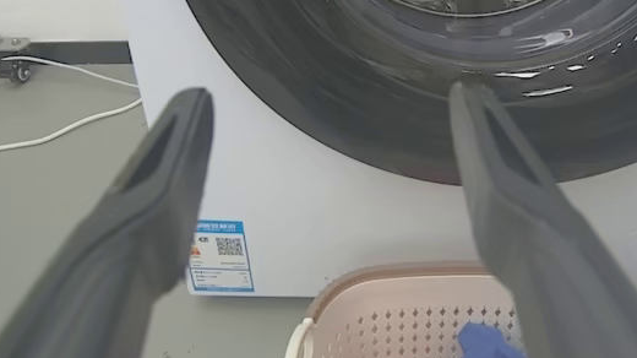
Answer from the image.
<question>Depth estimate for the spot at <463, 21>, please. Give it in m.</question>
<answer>0.511</answer>
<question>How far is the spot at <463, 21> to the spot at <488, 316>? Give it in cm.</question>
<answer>28.2</answer>
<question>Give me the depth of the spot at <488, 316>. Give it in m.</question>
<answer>0.595</answer>
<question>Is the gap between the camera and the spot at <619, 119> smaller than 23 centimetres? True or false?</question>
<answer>false</answer>
